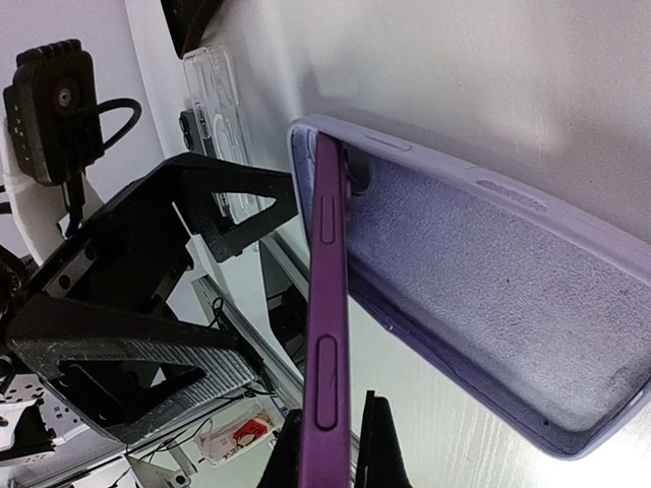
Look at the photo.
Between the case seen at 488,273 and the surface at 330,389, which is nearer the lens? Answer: That's the surface at 330,389.
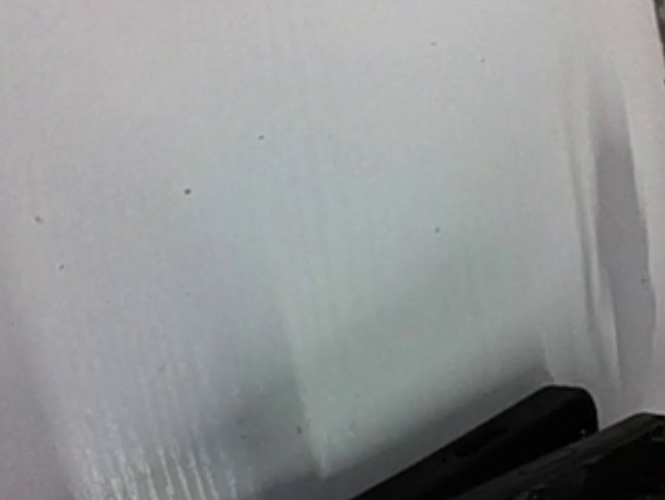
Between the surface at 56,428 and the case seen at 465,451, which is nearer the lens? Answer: That's the surface at 56,428.
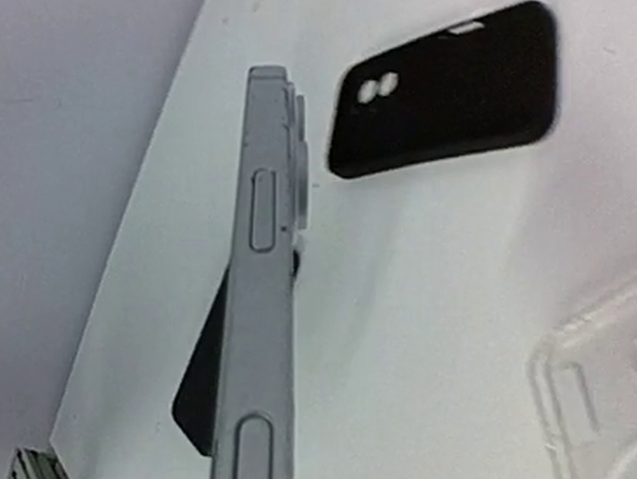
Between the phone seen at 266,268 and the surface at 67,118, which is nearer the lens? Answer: That's the phone seen at 266,268.
